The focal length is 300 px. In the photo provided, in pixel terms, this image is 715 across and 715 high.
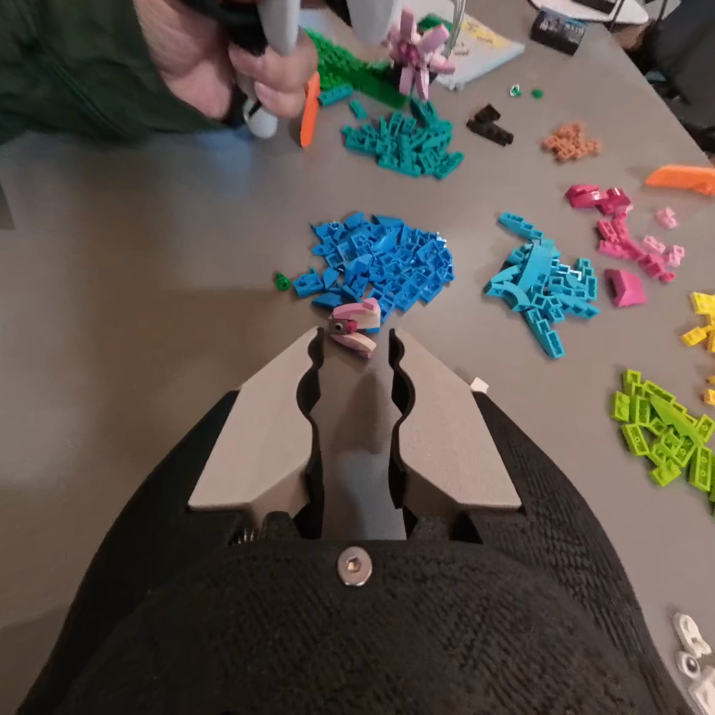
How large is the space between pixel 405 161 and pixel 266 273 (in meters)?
0.133

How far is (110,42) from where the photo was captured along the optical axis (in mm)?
145

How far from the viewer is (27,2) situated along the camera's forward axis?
0.135 metres

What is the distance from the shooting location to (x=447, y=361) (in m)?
0.171

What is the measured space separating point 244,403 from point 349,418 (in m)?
0.071

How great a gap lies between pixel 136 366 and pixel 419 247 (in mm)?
170

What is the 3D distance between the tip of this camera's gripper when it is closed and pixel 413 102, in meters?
0.222

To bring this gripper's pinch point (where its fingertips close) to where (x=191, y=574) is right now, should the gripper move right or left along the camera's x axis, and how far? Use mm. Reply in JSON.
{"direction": "left", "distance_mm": 27}

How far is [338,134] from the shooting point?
229mm

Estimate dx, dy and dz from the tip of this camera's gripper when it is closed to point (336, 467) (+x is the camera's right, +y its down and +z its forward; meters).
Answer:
(-0.009, 0.066, -0.011)

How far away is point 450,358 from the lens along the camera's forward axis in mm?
171

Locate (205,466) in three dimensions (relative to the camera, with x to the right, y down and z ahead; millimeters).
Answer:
(-36, 26, 71)

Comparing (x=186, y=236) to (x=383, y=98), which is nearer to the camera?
(x=186, y=236)

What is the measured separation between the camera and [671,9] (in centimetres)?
41.0

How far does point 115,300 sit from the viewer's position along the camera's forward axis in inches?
6.21

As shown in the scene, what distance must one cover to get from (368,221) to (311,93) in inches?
4.59

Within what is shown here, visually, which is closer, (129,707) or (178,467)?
(129,707)

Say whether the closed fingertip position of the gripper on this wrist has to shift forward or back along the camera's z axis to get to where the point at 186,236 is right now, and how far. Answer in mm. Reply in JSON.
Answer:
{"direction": "forward", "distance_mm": 25}

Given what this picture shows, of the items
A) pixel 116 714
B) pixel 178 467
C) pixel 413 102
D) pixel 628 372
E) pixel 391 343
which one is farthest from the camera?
pixel 413 102

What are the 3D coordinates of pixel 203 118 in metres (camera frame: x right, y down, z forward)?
(-0.092, -0.144, 0.180)

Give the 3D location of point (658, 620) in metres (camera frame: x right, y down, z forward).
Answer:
(0.136, 0.119, 0.135)

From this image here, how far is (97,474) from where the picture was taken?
0.128 metres

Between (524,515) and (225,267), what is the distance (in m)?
0.179

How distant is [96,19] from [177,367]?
0.166m

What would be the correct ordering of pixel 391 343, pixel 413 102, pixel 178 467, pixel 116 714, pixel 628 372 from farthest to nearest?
pixel 413 102
pixel 628 372
pixel 391 343
pixel 178 467
pixel 116 714

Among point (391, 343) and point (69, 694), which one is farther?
point (391, 343)

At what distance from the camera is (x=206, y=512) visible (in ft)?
0.204
